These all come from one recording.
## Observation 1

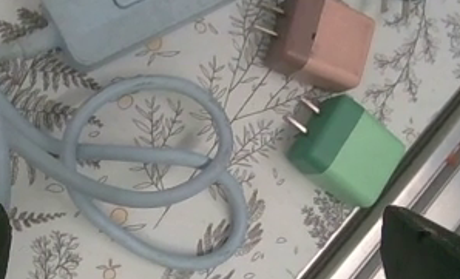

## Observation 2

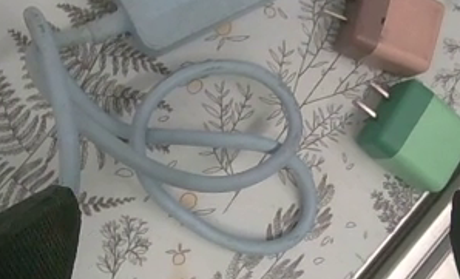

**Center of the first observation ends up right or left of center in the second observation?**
right

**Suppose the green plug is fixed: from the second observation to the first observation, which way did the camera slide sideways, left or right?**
right

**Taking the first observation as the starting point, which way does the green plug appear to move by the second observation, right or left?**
right

